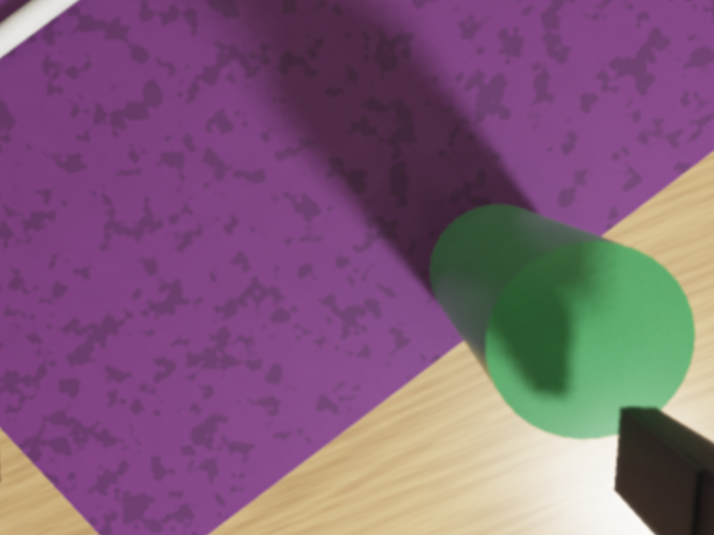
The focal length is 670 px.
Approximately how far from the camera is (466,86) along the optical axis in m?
0.187

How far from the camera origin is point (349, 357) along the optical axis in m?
0.200

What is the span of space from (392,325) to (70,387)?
0.100 meters

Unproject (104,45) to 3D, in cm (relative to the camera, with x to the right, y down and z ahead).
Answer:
(-7.1, -6.3, 18.0)

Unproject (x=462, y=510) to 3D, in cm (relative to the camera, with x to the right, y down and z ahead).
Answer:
(3.2, 7.5, 21.1)

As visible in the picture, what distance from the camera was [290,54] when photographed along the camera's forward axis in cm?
18.3

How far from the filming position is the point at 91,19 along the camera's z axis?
179 millimetres

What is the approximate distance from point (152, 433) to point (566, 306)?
0.135 meters

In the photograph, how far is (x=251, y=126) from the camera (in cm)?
18.6

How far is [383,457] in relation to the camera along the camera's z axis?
0.207m

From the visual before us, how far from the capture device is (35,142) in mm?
184

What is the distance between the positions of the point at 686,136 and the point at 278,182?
0.114m

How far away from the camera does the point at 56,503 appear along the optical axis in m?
0.206

